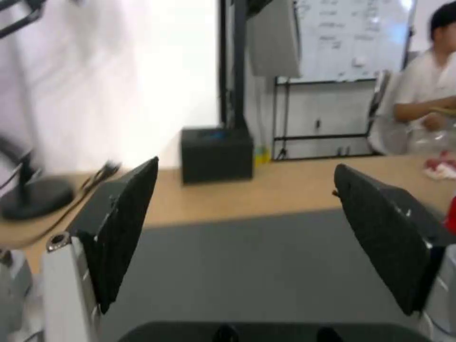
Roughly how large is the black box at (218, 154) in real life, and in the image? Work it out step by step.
Real span ≈ 19.3 cm
Edges: (181, 156), (252, 153)
Span in the image = √((252 − 181)² + (156 − 153)²) = 71 px
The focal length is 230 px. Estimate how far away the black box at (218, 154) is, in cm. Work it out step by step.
Depth = focal length × real span / span in the image = 230 × 19.3 / 71 = 62.5 cm
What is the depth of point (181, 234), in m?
0.46
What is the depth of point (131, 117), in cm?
70.5
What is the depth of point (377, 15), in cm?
280.3
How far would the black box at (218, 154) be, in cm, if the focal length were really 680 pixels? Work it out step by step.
Depth = focal length × real span / span in the image = 680 × 19.3 / 71 = 184.8 cm
